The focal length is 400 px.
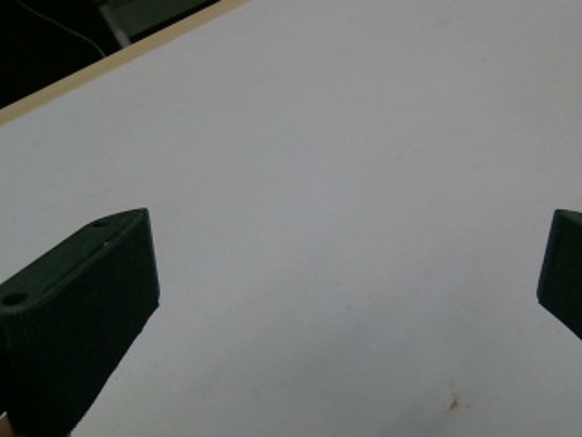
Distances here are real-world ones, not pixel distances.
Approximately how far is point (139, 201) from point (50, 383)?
19.9cm

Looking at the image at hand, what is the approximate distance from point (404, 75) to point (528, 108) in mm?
85

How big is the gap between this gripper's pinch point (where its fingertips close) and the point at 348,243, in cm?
8.6

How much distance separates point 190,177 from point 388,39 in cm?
19.0

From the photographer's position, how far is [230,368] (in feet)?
0.558

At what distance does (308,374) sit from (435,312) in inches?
2.32

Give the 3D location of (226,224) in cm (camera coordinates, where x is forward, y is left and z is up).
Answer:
(22.3, 3.5, -0.4)

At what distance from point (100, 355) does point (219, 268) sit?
12.7 centimetres

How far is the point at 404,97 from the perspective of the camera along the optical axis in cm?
25.7

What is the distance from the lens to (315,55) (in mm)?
317

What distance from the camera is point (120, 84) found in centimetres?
35.9

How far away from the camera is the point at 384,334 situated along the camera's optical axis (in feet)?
0.533

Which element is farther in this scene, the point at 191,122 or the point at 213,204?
the point at 191,122

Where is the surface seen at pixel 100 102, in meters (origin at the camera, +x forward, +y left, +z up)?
(0.346, 0.161, 0.098)

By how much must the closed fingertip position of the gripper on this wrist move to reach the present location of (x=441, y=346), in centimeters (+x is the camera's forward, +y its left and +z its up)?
(4.3, -4.2, -4.9)

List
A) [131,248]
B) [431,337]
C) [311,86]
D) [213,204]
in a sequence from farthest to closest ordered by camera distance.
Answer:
[311,86] > [213,204] > [431,337] > [131,248]

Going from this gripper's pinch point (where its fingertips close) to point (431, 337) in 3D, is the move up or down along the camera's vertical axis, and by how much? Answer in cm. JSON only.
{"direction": "down", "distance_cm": 4.6}

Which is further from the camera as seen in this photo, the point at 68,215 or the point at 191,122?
the point at 191,122

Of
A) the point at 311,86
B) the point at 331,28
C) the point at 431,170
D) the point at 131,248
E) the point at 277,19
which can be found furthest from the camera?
the point at 277,19

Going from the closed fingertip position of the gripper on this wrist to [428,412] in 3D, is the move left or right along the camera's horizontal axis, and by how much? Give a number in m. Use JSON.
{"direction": "right", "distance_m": 0.033}

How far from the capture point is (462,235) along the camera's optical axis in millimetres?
182

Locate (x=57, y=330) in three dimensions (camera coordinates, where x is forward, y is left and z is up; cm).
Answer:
(6.7, 3.8, -1.8)

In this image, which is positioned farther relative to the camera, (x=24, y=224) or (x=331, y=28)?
(x=331, y=28)

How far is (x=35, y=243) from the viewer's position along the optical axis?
0.251 m

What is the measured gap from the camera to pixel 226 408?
0.525ft

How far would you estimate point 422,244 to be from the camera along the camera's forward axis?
0.605 ft

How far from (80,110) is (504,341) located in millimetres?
356
